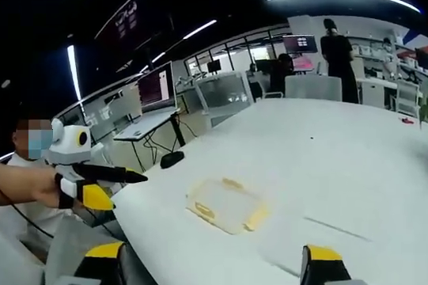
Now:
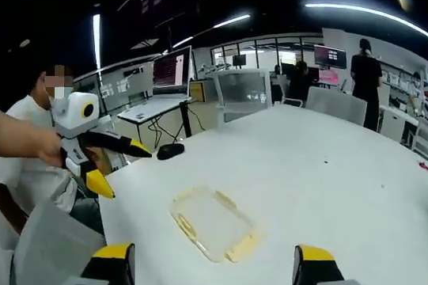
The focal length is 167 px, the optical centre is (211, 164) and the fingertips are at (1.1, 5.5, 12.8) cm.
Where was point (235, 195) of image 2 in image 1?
[239, 179]
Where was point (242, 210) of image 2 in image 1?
[248, 189]
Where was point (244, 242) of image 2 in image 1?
[256, 213]
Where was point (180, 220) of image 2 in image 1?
[198, 208]
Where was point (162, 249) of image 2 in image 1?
[186, 237]
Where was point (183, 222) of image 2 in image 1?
[201, 208]
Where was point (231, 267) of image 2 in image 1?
[250, 235]
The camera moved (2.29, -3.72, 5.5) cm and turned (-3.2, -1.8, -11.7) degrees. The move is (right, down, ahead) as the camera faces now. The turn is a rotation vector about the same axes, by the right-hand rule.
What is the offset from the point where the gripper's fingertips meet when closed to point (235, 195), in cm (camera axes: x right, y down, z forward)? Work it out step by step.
Same point in image 1: (239, 179)
Lens distortion: small
With the camera's turn undone = (239, 179) rotated by (3.2, 1.8, 11.7) degrees = (242, 176)
Parallax in y = 176 - 195 = -19 px
Pixels from centre = 176 - 164 = 12 px
Depth = (focal length * move down - pixels from centre * move ahead) / parallax = (167 * (-3.72) - 12 * 5.5) / (-19) = (-621.24 - 66) / (-19) = -687.24 / (-19) = 36.2 cm
Right of the camera: about 5.3 cm
Down from the camera: about 7.0 cm
From the fingertips = (right, down, depth) - fingertips = (5.3, 7.0, 36.2) - (1.1, 5.5, 12.8) = (4.2, 1.5, 23.4) cm
If I closed now, would that point be between the fingertips? no
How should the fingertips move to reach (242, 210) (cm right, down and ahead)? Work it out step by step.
Same point in image 1: (248, 189)
Lens distortion: small
With the camera's turn undone = (248, 189) rotated by (3.2, 1.8, 11.7) degrees = (248, 187)
Parallax in y = 187 - 210 = -23 px
Pixels from centre = 187 - 164 = 23 px
Depth = (focal length * move down - pixels from centre * move ahead) / parallax = (167 * (-3.72) - 23 * 5.5) / (-23) = (-621.24 - 126.5) / (-23) = -747.74 / (-23) = 32.5 cm
Right of the camera: about 6.3 cm
Down from the camera: about 9.3 cm
From the fingertips = (right, down, depth) - fingertips = (6.3, 9.3, 32.5) - (1.1, 5.5, 12.8) = (5.2, 3.8, 19.7) cm
If I closed now, would that point be between the fingertips? no
